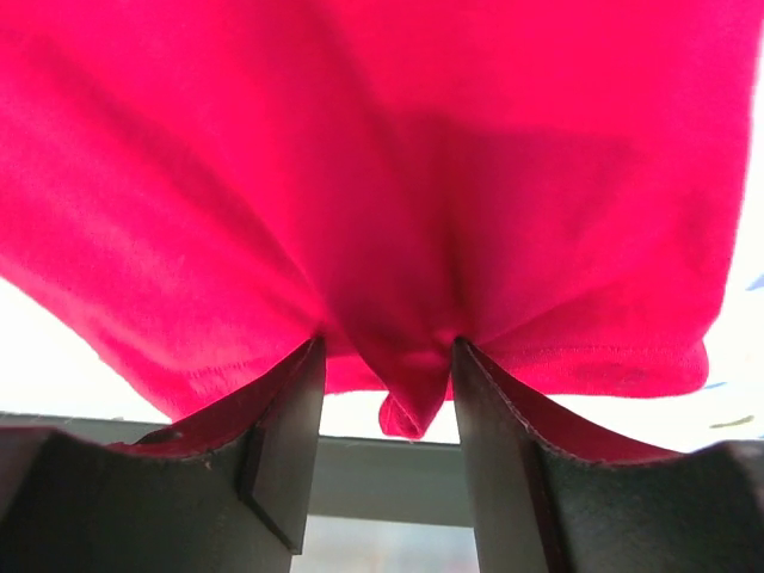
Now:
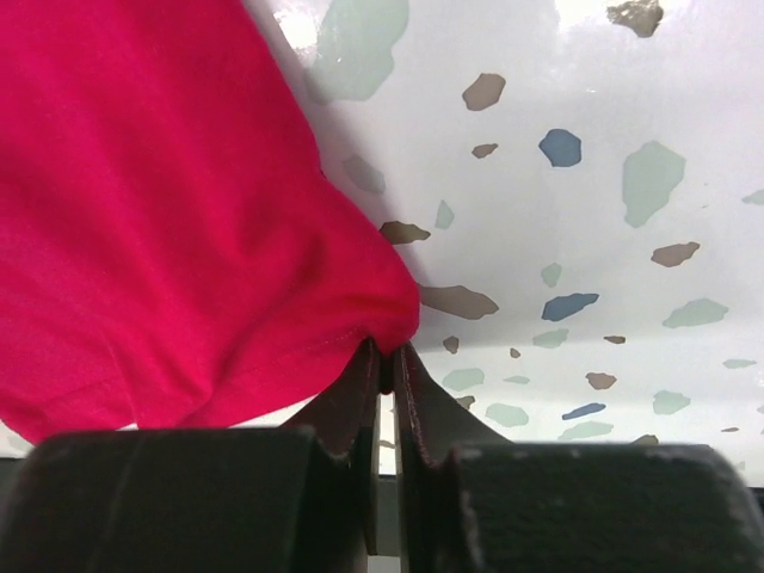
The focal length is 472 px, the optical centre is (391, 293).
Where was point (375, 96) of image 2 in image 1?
out of view
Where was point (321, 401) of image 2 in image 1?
on the gripper
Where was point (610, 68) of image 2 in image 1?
out of view
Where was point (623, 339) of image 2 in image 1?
out of view
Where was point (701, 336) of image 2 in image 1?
out of view
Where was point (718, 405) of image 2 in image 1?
out of view
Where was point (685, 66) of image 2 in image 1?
out of view
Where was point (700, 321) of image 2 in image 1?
out of view
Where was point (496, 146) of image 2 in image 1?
out of view
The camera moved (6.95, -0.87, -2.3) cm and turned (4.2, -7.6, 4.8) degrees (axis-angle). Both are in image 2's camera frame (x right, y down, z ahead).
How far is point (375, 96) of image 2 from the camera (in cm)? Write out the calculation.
Same point in image 1: out of view, so can't triangulate
Estimated depth ≈ 9.3 cm
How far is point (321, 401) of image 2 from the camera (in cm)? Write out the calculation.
Same point in image 1: it moves with the camera, so can't triangulate
Estimated depth ≈ 9.3 cm
